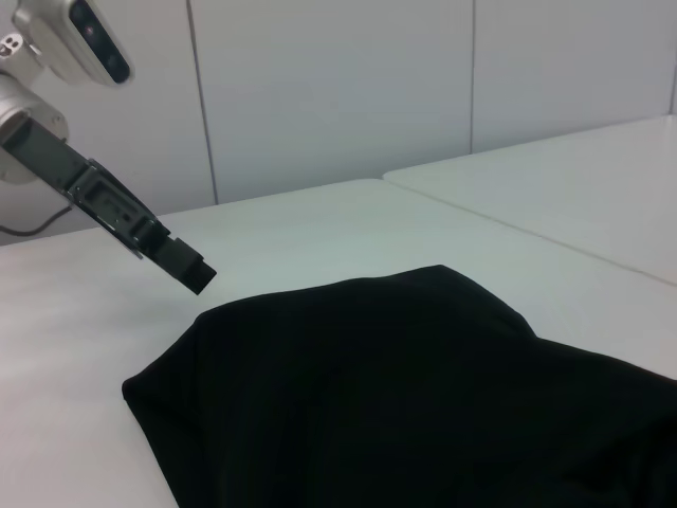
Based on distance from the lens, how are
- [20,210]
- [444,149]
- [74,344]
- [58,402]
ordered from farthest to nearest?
[444,149] → [20,210] → [74,344] → [58,402]

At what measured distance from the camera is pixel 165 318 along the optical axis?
1.661ft

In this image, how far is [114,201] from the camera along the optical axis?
44.4 cm

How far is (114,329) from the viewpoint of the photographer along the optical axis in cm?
49.1

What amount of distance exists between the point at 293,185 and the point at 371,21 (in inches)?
9.53

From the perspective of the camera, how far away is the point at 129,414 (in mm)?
385

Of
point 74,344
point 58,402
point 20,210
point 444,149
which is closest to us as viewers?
point 58,402

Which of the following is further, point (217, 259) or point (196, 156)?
point (196, 156)

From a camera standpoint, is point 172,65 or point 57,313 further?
point 172,65

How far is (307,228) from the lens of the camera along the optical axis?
69.4cm

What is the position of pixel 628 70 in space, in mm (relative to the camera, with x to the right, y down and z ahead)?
(468, -306, 1067)

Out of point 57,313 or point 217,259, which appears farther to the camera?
point 217,259

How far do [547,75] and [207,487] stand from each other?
884 mm

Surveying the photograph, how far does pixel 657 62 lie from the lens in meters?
1.083

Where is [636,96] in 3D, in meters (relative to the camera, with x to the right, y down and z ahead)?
(0.492, -0.269, 1.093)

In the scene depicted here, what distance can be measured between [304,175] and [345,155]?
6.7 cm

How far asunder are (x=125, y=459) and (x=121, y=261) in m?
0.324

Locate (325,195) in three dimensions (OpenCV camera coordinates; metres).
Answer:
(-0.025, -0.077, 0.813)

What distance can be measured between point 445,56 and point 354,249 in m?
0.431

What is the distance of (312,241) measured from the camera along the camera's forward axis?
652 mm

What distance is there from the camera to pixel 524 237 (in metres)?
0.621

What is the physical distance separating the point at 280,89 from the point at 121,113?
0.661 feet

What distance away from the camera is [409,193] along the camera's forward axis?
79.9 centimetres
